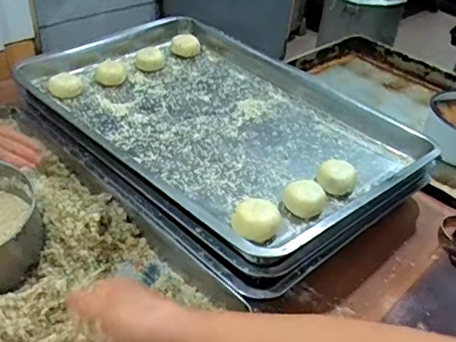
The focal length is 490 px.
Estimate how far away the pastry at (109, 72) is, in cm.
86.3
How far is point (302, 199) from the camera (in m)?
0.597
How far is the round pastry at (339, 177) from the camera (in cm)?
66.1
